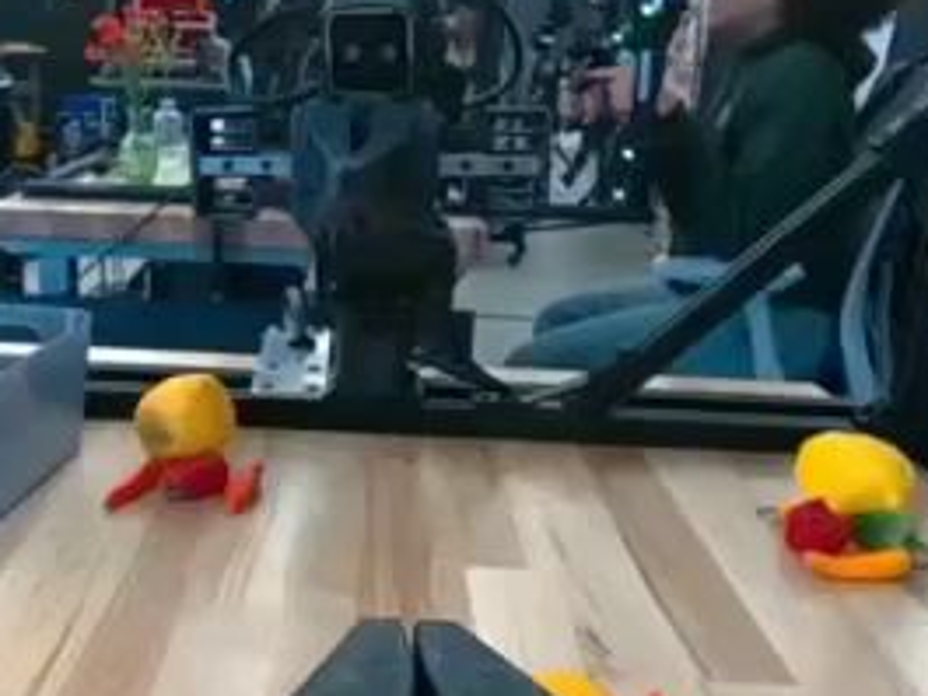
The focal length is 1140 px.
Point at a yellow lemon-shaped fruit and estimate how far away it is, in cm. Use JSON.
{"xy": [856, 473], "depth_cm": 61.9}
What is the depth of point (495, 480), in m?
0.69
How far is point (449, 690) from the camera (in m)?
0.09
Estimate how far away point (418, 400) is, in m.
0.76
